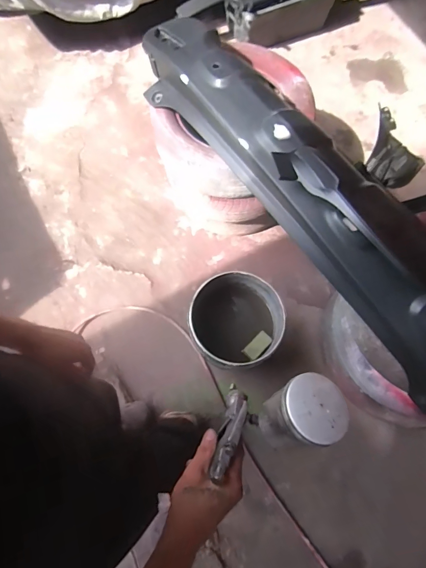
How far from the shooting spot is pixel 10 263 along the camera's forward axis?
4.878 feet

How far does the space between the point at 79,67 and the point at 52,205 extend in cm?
78.6

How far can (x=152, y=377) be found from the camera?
142.0 cm

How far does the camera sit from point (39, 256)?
149.7 centimetres

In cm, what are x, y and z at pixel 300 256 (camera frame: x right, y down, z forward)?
(36.5, -11.3, 143.9)

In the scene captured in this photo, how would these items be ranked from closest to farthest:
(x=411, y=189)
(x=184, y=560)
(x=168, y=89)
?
(x=184, y=560) < (x=168, y=89) < (x=411, y=189)

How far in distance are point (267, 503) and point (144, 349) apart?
73.4cm

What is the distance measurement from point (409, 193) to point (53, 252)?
1.612 metres

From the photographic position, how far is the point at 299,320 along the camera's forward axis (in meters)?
1.351

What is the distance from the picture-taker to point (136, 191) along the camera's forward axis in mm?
1586

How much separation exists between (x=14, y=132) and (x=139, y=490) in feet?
5.552

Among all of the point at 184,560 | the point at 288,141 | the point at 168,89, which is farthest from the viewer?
the point at 168,89

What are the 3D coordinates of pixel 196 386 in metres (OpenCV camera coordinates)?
(-0.067, 0.408, 1.372)

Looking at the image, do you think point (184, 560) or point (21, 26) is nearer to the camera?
point (184, 560)

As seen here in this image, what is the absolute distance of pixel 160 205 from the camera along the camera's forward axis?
1.561 m

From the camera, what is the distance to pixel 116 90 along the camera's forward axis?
172.4 cm

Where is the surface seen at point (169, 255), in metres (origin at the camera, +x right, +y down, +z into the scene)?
(-0.191, -0.122, 1.498)

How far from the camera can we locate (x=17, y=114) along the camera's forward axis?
1.663 m

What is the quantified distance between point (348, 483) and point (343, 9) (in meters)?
2.393

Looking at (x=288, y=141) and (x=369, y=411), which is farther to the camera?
(x=369, y=411)

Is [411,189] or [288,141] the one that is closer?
[288,141]

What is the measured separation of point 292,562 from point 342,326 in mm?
797

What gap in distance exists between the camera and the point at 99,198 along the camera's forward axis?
157.7cm
